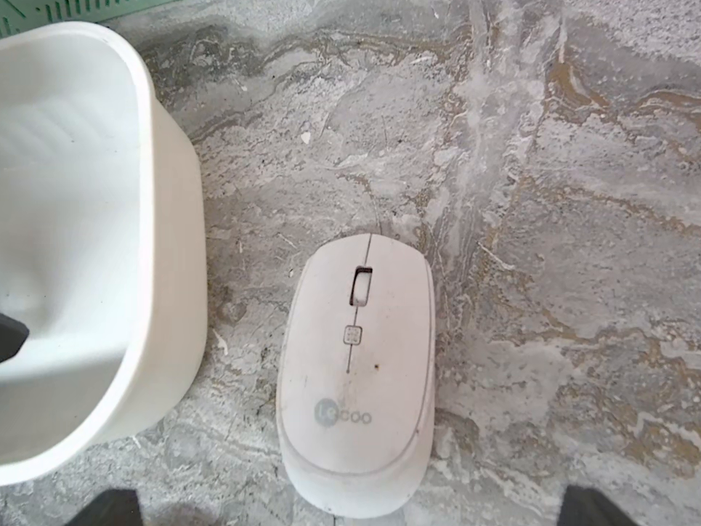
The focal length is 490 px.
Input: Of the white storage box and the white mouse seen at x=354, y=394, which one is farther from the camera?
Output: the white storage box
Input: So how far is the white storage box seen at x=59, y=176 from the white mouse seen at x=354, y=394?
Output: 20.4 centimeters
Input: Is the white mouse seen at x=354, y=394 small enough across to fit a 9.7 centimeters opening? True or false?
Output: true
